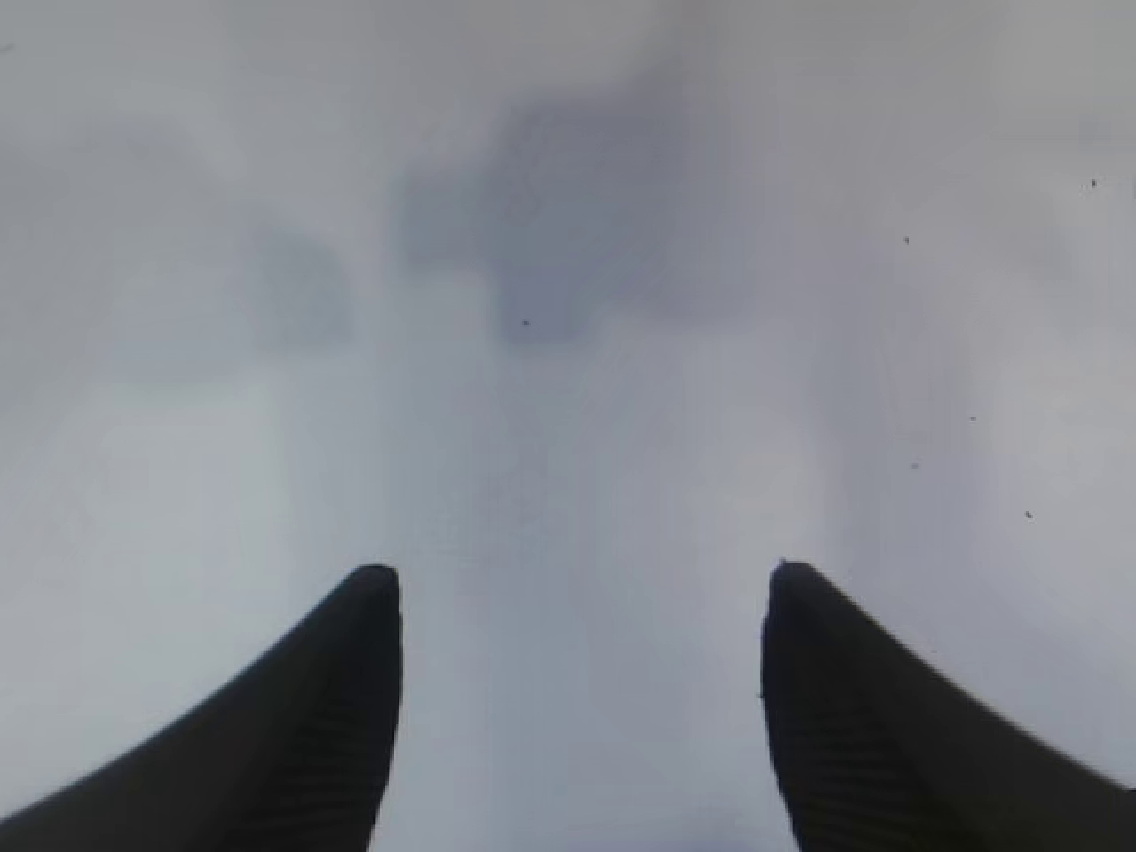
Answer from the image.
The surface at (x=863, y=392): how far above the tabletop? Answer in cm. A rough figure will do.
0 centimeters
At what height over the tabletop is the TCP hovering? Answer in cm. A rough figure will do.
12 centimeters
